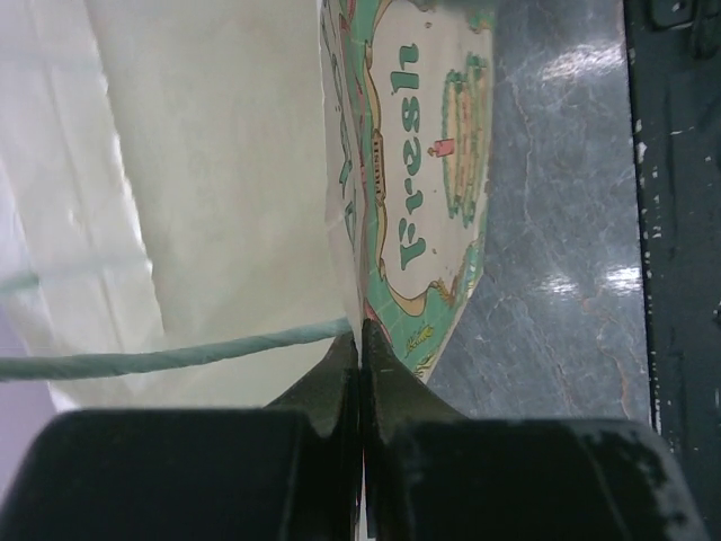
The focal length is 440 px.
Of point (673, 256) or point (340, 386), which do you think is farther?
point (673, 256)

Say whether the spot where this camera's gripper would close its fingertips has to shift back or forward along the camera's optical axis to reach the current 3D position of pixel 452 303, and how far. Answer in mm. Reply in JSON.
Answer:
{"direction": "forward", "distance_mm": 94}

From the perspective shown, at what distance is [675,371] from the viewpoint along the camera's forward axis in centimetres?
32.7

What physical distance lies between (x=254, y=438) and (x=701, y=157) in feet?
1.150

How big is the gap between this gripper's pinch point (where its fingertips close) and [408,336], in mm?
54

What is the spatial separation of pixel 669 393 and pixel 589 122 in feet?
0.698

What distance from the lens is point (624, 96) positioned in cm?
29.3

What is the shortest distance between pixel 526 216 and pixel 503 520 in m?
0.335

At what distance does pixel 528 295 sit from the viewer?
354 mm

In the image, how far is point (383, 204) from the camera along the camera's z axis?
0.178m

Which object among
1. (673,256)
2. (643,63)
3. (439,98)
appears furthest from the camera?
(673,256)

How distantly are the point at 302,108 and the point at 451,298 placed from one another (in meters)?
0.185

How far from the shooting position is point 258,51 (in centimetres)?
32.2

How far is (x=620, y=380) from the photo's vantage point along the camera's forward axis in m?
0.345

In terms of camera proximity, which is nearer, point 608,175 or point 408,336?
point 408,336

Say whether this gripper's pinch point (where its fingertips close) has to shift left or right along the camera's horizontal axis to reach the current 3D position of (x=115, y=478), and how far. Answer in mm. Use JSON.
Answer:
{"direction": "left", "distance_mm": 16}

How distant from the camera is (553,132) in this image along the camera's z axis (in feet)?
1.034

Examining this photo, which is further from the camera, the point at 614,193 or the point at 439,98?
the point at 614,193

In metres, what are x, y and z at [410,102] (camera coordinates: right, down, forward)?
(0.019, -0.076, 0.196)

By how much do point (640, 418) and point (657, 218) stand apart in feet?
0.528

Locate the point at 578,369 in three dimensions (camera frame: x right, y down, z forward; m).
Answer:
(0.171, 0.079, 0.356)

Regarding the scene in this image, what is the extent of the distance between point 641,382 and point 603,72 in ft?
0.759

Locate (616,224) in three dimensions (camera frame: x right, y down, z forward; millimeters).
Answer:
(180, -34, 316)

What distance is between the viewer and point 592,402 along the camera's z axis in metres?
0.359

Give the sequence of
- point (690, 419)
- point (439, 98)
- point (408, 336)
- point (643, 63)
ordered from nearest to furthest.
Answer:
point (408, 336) < point (439, 98) < point (643, 63) < point (690, 419)

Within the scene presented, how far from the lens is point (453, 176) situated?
0.775 ft

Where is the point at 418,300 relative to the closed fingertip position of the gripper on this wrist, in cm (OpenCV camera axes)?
(2.6, -0.5, 5.6)
